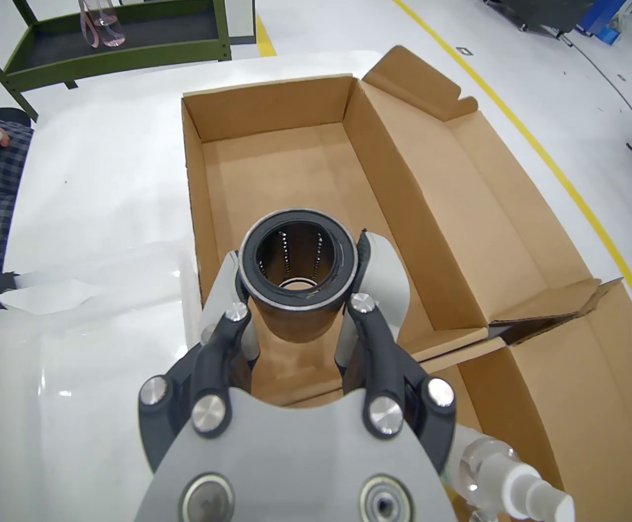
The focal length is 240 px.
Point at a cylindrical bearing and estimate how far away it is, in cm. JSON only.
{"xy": [296, 306], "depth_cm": 9.6}
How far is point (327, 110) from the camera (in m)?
0.323
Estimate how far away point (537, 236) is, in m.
0.302
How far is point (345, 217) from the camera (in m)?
0.285
